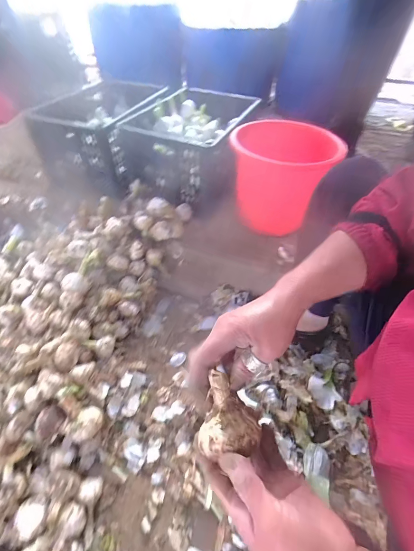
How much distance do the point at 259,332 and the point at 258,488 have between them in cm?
11.9

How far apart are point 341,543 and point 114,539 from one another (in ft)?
1.512

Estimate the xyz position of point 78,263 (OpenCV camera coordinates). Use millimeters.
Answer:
(-330, -30, 687)

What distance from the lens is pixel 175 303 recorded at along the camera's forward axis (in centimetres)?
75.0

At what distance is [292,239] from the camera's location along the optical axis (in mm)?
771

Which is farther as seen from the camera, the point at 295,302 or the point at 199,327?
the point at 199,327

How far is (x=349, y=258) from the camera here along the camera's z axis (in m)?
0.281

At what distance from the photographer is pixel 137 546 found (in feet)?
1.517

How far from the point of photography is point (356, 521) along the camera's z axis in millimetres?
459

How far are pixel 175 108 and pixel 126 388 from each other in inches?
34.81

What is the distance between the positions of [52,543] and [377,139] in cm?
178.8

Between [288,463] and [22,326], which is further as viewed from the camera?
[22,326]

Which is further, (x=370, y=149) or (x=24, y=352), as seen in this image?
(x=370, y=149)

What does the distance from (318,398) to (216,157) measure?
0.614 metres

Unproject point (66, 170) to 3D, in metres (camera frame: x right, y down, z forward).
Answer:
(-0.469, -0.351, 0.897)

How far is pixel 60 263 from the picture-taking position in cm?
68.6

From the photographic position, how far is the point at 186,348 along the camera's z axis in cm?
71.6

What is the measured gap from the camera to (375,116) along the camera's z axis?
1578 millimetres

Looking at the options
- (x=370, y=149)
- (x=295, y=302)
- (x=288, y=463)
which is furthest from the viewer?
(x=370, y=149)

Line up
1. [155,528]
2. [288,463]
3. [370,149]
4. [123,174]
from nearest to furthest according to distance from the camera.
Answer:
[155,528] < [288,463] < [123,174] < [370,149]

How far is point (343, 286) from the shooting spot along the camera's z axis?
0.965ft

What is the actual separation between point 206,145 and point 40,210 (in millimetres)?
566

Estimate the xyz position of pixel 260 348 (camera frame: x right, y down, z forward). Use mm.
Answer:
(50, 68, 249)
